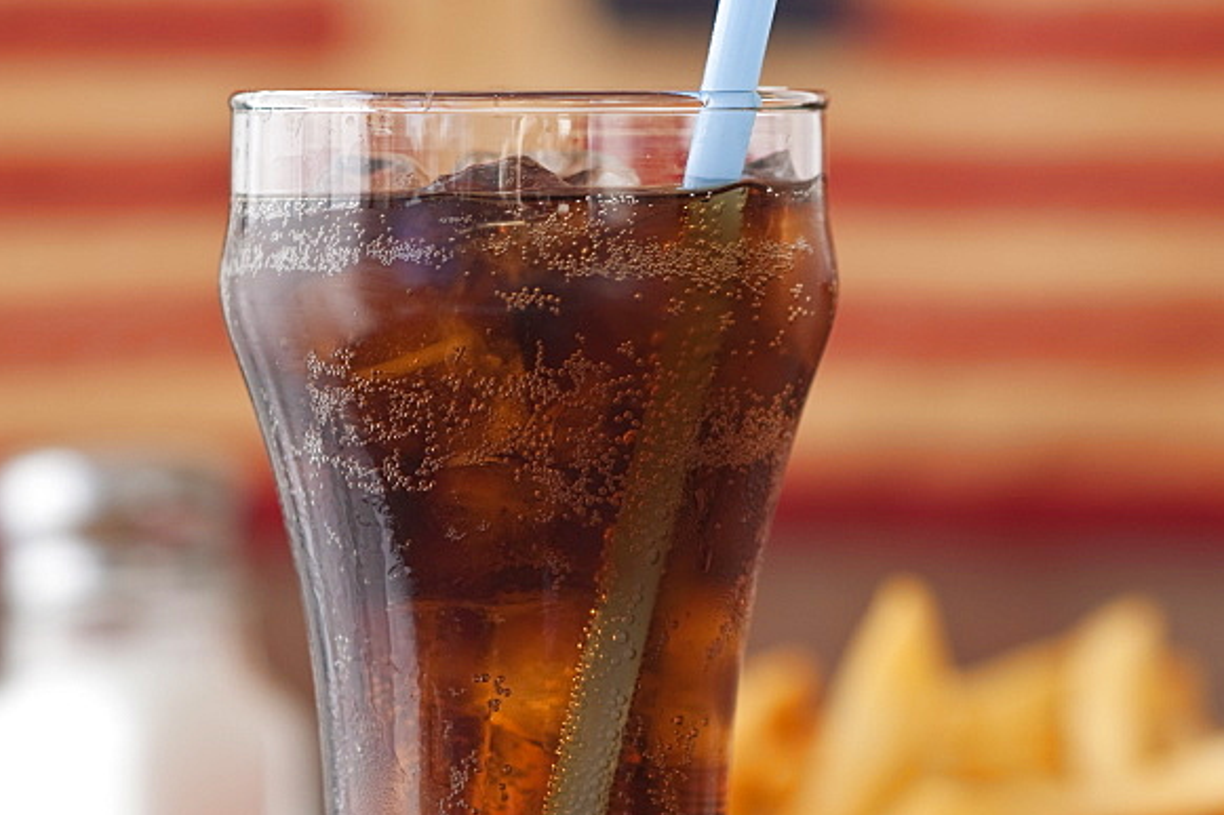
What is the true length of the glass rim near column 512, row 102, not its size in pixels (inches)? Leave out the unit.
2.8
